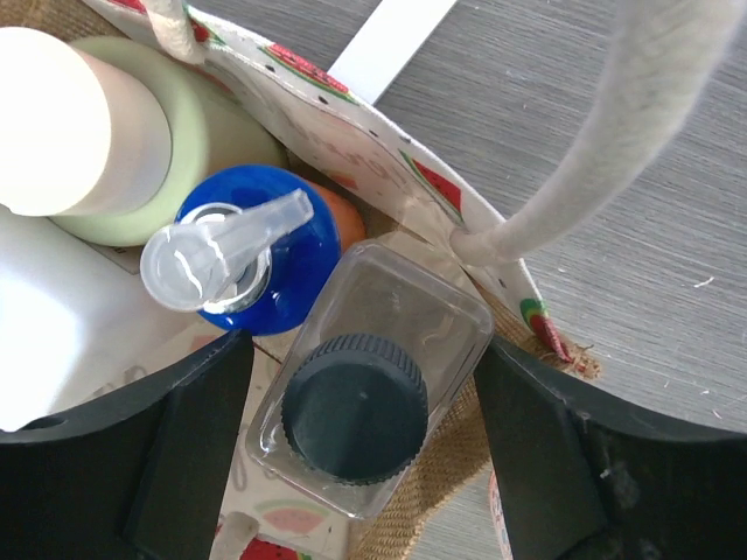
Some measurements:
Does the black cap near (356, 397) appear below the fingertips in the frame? Yes
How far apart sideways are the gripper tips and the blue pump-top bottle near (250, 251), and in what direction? 27 millimeters left
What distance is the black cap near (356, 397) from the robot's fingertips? About 46 millimeters
